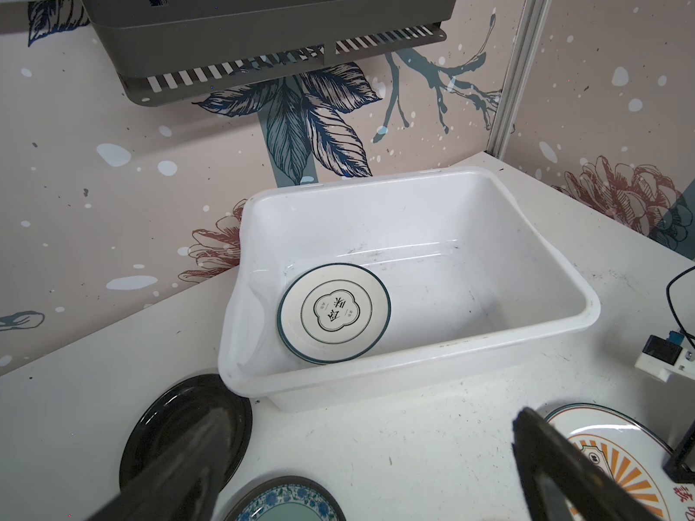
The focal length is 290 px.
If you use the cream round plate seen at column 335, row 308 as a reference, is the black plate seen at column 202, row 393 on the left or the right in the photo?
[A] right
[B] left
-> [B] left
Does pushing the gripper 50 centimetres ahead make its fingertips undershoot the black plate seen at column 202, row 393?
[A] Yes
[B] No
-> [B] No
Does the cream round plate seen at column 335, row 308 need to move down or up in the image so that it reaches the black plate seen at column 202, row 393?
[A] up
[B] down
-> [B] down
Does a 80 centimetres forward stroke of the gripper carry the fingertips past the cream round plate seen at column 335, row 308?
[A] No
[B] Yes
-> [B] Yes
